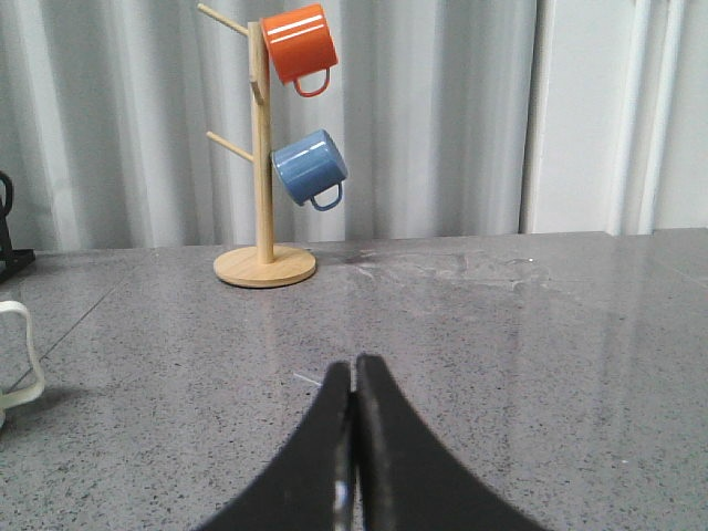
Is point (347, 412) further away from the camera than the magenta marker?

Not in frame

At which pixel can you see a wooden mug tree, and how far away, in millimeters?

(263, 155), 605 mm

